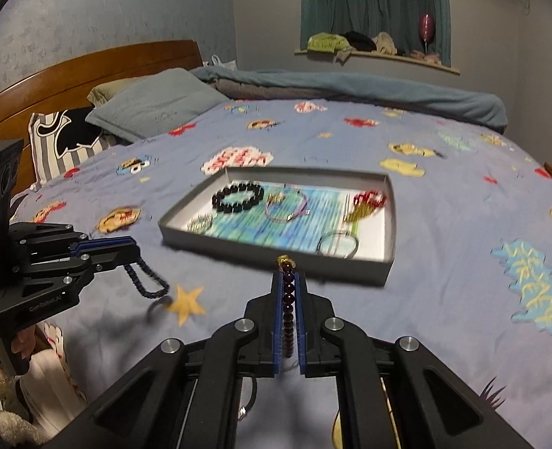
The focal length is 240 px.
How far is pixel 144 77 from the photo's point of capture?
0.994 meters

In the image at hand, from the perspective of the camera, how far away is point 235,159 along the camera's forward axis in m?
0.522

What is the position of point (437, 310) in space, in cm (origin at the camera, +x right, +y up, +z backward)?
(15.3, -8.3, -17.7)

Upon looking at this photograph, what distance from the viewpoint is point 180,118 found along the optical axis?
864 mm

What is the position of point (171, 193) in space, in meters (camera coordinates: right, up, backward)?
(-0.202, 0.059, -0.428)

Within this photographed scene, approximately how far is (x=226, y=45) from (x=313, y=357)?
2603 millimetres

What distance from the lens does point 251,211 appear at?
0.354 meters

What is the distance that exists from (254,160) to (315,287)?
363 millimetres

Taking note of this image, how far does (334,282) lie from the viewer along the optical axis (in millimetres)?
226

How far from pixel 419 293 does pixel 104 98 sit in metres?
1.375

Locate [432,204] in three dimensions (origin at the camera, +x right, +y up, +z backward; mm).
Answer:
(244, 30, -313)

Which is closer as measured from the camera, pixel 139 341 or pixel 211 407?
pixel 211 407

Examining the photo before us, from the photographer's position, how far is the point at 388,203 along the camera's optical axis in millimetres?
301

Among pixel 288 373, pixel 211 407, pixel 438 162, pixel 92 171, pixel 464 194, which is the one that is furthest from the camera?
pixel 92 171

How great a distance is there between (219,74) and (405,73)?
166.5cm

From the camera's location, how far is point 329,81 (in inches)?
40.66

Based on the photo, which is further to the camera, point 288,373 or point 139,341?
point 139,341

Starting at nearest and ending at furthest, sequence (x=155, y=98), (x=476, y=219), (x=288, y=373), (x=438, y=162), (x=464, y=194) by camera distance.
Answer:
(x=288, y=373) → (x=476, y=219) → (x=464, y=194) → (x=438, y=162) → (x=155, y=98)

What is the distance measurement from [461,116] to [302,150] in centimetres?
92.9

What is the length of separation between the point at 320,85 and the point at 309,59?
1.230 metres

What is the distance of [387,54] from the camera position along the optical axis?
5.351 ft

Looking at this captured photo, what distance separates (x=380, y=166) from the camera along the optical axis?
437mm
